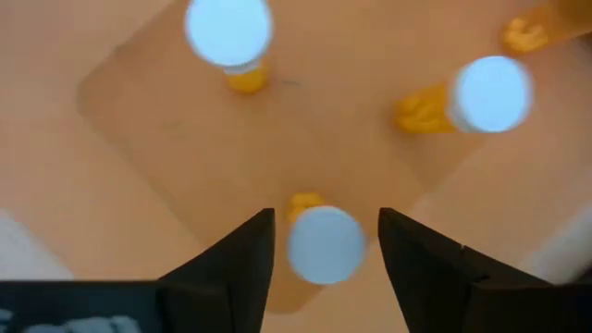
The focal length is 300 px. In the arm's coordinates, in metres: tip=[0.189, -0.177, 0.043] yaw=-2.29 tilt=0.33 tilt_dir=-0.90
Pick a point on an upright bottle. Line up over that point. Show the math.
Upright bottle: at (323, 242)
Spot straight below the gripper: (325, 219)
Offset right in the image ≈ -0.003 m
Offset up in the image ≈ -0.004 m
Image right, in the arm's axes = (cos(yaw), sin(yaw)) = (cos(-2.29), sin(-2.29)) = (-0.659, -0.752)
Image up, in the arm's axes = (-sin(yaw), cos(yaw)) = (0.752, -0.659)
Move = offset right × image right + offset up × image up = -0.003 × (-0.659, -0.752) + (-0.004) × (0.752, -0.659) = (-0.001, 0.005) m
Goal = tip + move = (0.189, -0.177) + (-0.001, 0.005) = (0.188, -0.172) m
Distance to move = √((-0.001)² + 0.005²) = 0.005 m
Already lined up (within 0.02 m)? 0.005 < 0.02, so yes
